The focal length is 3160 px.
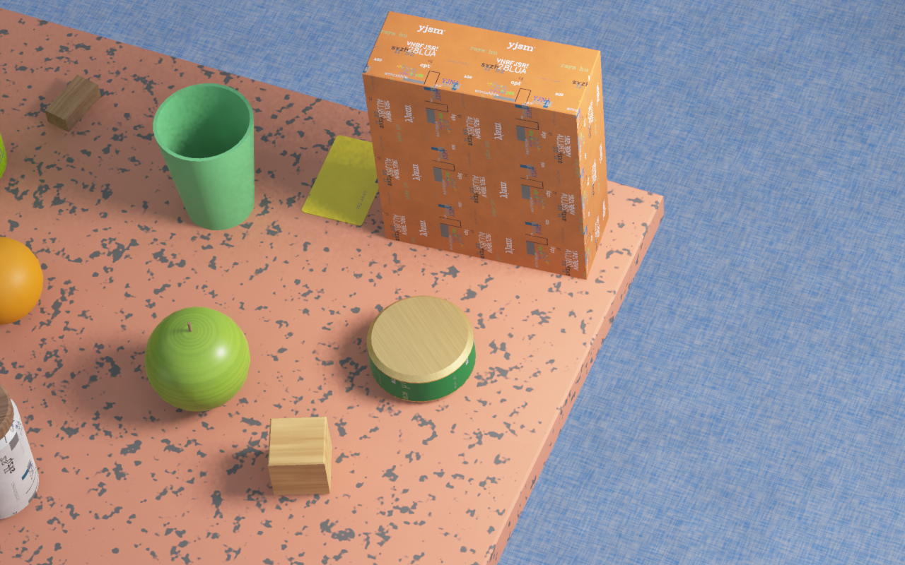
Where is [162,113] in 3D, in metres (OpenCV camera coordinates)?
(-0.236, -0.137, 2.562)

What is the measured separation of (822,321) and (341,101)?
0.678m

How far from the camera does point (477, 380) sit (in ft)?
8.225

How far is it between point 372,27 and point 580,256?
4.930 ft

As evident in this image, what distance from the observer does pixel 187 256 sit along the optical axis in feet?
8.539

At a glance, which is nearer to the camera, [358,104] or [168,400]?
[168,400]

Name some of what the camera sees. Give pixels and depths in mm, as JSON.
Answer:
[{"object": "block", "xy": [300, 455], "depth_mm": 2423}, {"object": "box", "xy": [488, 143], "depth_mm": 2452}]

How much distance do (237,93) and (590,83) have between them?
31.7 centimetres

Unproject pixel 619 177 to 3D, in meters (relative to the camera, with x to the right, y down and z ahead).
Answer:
(0.201, -0.127, 3.819)

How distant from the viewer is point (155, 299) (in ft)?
8.459

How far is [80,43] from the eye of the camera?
2752 mm

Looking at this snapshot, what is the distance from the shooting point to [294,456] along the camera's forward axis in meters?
2.423

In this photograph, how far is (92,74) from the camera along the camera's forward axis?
272.9cm

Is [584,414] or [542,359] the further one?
[584,414]

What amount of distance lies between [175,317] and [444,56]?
0.295 metres

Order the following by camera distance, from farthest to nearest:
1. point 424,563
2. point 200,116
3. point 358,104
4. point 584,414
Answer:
point 358,104 > point 584,414 > point 200,116 > point 424,563

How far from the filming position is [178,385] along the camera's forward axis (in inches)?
96.74

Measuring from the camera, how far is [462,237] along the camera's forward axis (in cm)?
256.4
